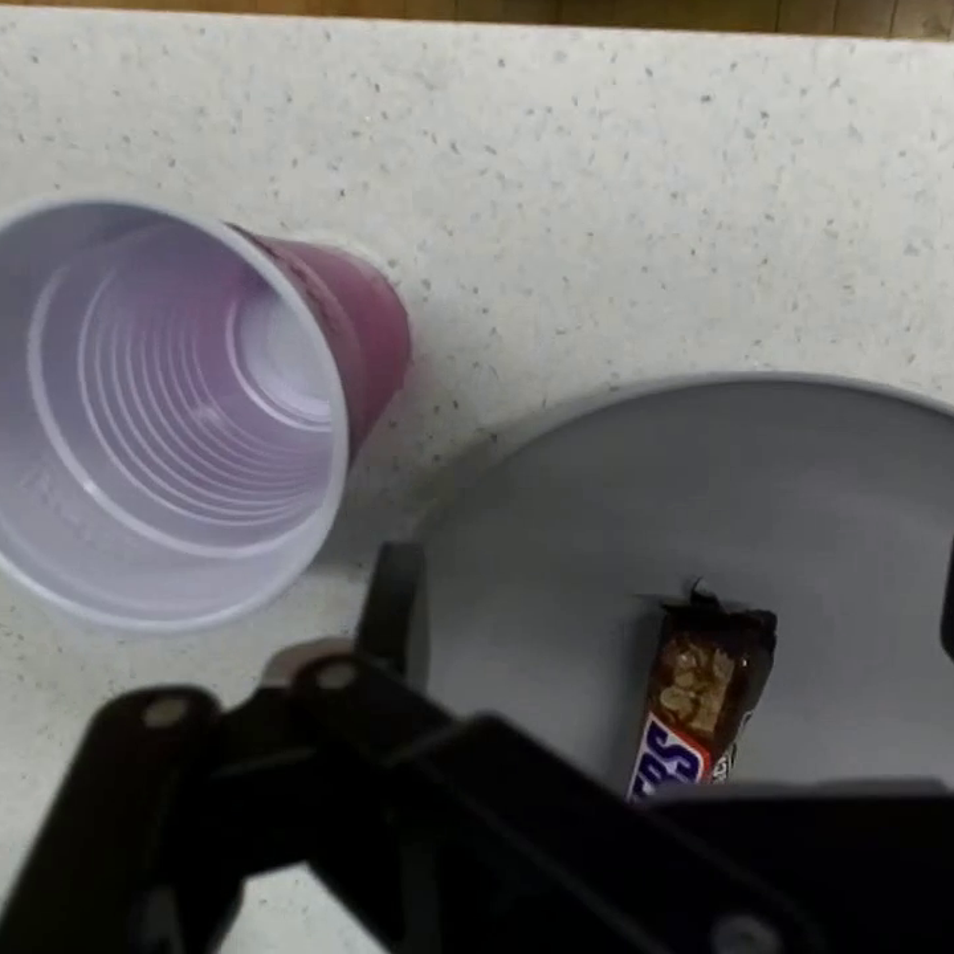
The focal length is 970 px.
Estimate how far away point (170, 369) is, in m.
0.273
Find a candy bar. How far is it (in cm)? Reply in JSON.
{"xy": [700, 690], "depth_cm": 28.8}
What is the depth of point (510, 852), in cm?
8.1
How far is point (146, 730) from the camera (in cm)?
10.2
